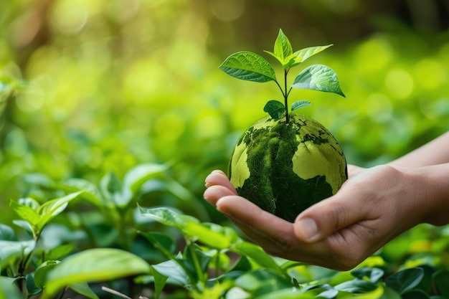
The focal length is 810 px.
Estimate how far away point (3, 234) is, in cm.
71.7
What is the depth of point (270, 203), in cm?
64.2
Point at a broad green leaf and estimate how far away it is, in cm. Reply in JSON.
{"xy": [248, 67], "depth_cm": 64.4}
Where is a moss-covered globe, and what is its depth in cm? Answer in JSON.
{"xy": [287, 165], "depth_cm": 63.2}
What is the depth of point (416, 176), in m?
0.688
